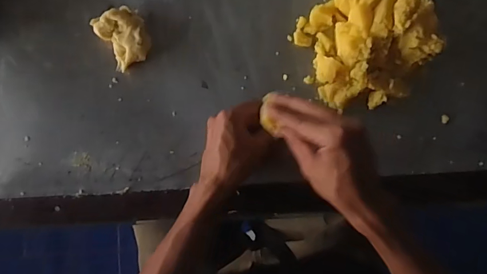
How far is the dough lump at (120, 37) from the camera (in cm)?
54.2
